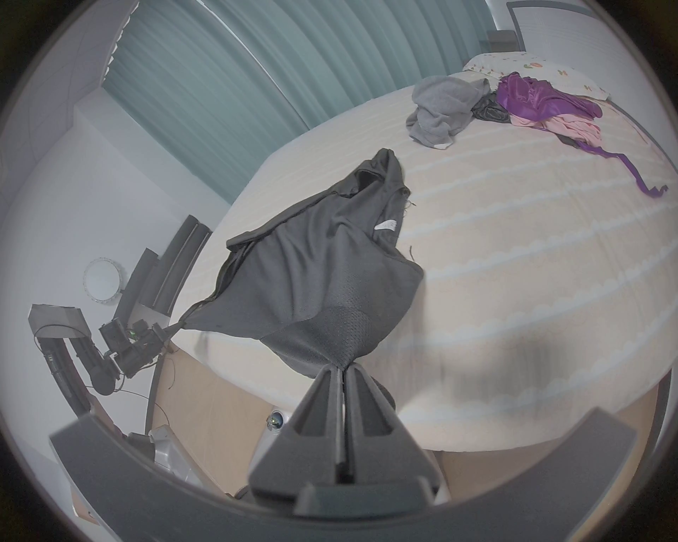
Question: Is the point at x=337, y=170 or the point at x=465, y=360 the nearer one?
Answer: The point at x=465, y=360

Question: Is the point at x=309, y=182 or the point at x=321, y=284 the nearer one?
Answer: The point at x=321, y=284

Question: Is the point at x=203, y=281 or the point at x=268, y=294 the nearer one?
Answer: The point at x=268, y=294

